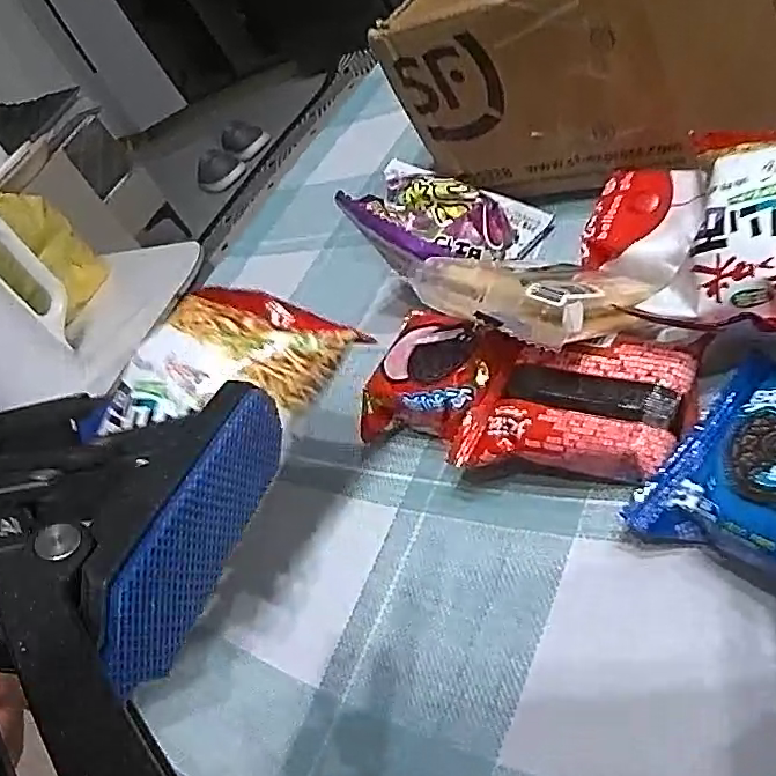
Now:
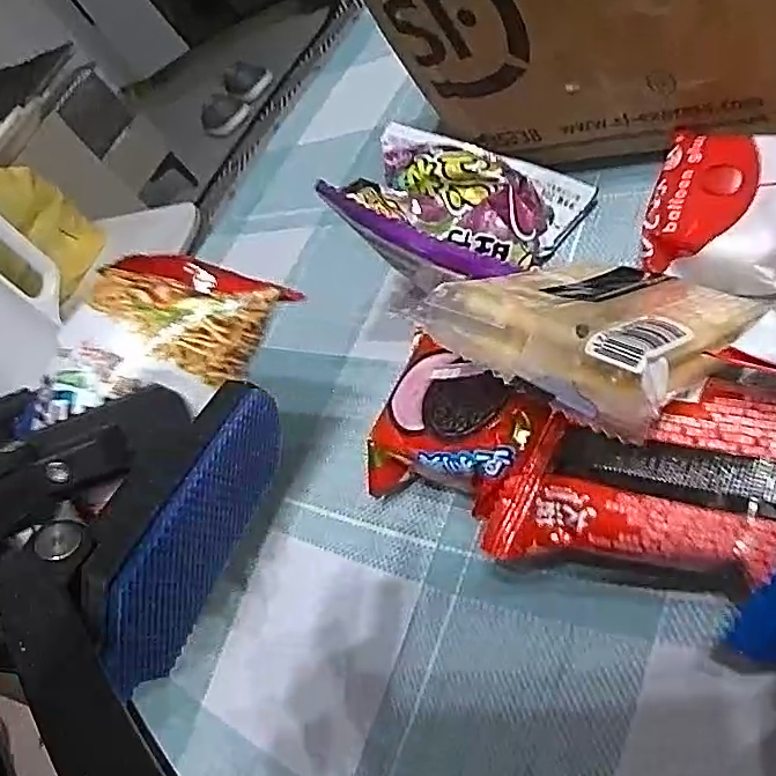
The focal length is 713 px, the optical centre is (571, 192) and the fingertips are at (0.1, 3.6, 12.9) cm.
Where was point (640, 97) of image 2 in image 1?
[587, 143]
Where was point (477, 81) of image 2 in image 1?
[462, 127]
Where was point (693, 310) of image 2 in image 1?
[611, 284]
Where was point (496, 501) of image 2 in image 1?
[459, 425]
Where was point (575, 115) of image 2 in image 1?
[538, 156]
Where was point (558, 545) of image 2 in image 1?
[503, 451]
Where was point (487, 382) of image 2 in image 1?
[458, 344]
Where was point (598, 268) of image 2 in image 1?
[547, 264]
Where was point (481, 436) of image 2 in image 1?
[451, 378]
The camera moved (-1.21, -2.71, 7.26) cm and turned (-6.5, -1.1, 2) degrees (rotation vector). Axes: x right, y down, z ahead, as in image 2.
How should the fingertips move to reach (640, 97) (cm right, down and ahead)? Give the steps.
Same point in image 1: (587, 143)
Lens distortion: small
Without the rotation = (587, 143) rotated by (6.5, 1.1, -2) degrees = (598, 60)
Shift in x = 598 - 640 = -42 px
Pixels from centre = 598 - 571 = 27 px
Depth = (focal length · move right - pixels from centre · move ahead) / shift = (713 · (-1.21) - 27 · 7.26) / (-42) = (-862.73 - 196.02) / (-42) = -1058.75 / (-42) = 25.2 cm
Right of the camera = (x - centre x) · depth / focal length = (640 - 571) · 25.2 / 713 = 2.4 cm
Down from the camera = (y - centre y) · depth / focal length = (97 - 192) · 25.2 / 713 = -3.4 cm
Offset = (right, down, depth) - fingertips = (2.4, -3.4, 25.2) - (0.1, 3.6, 12.9) = (2.3, -7.0, 12.3) cm
Is that point where the fingertips would close? no
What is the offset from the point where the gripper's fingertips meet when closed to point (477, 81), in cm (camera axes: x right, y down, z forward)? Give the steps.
Same point in image 1: (462, 127)
Lens distortion: small
Without the rotation = (462, 127) rotated by (6.5, 1.1, -2) degrees = (471, 48)
Shift in y = 48 - 81 = -33 px
Pixels from centre = 48 - 192 = -144 px
Depth = (focal length · move down - pixels from centre · move ahead) / shift = (713 · (-2.71) - (-144) · 7.26) / (-33) = (-1932.23 - (-1045.44)) / (-33) = -886.79 / (-33) = 26.9 cm
Right of the camera = (x - centre x) · depth / focal length = (477 - 571) · 26.9 / 713 = -3.5 cm
Down from the camera = (y - centre y) · depth / focal length = (81 - 192) · 26.9 / 713 = -4.2 cm
Offset = (right, down, depth) - fingertips = (-3.5, -4.2, 26.9) - (0.1, 3.6, 12.9) = (-3.6, -7.8, 14.0) cm
Is that point where the fingertips would close? no
